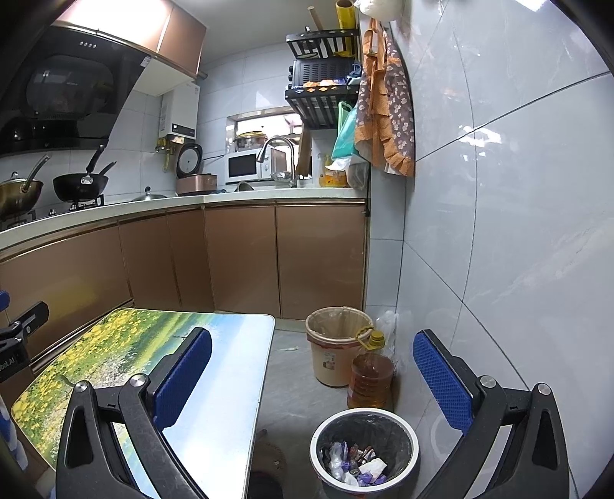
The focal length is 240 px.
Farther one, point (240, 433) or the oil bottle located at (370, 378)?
oil bottle located at (370, 378)
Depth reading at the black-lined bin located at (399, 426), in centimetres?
45.2
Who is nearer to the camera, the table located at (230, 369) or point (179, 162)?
table located at (230, 369)
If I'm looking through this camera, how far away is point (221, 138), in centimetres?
165.9
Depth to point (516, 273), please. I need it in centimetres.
20.5
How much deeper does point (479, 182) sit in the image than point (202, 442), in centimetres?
5.6
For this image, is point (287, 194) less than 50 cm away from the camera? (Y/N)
N
